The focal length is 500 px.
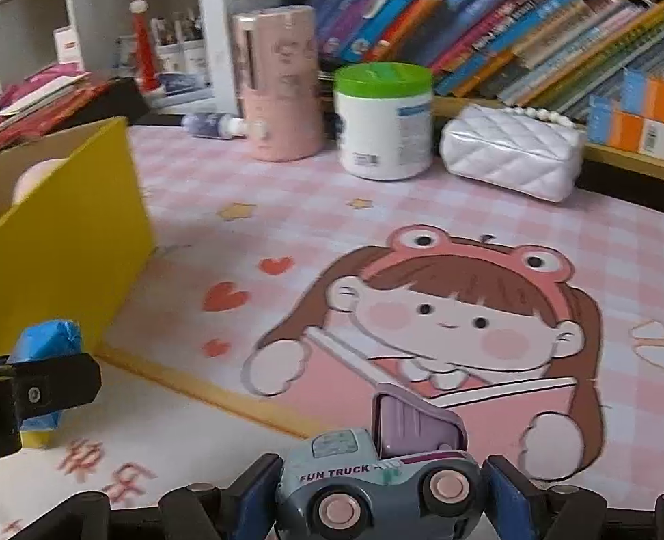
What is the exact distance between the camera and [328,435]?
5.14 inches

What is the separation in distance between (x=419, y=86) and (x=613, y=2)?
247mm

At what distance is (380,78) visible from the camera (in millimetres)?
453

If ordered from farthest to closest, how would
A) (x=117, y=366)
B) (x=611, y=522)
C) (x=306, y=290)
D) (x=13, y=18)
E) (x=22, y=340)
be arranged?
(x=13, y=18), (x=306, y=290), (x=117, y=366), (x=22, y=340), (x=611, y=522)

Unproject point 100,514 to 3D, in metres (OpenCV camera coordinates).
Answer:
(-0.042, 0.041, 0.076)

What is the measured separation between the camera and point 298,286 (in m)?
0.357

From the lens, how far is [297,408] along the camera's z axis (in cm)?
26.8

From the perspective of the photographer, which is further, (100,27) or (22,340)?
(100,27)

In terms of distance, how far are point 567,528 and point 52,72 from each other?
3.509 ft

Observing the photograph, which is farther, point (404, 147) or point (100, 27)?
point (100, 27)

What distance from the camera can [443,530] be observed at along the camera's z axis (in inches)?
4.32

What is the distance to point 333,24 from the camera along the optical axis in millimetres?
603

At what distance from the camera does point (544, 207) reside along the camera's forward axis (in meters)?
0.432

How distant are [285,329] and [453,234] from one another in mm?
163

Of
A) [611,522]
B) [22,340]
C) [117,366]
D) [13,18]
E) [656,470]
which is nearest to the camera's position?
[611,522]

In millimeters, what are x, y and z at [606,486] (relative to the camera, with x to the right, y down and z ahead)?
(134, 103, 207)

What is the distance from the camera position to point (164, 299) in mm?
361

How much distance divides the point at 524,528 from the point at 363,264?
0.292 meters

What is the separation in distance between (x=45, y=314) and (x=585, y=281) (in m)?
0.361

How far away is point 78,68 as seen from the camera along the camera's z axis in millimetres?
842

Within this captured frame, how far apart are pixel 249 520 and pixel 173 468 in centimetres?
16.3

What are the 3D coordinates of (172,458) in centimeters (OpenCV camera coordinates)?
(-8.5, 9.5, 24.6)

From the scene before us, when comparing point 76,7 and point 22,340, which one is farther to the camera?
point 76,7
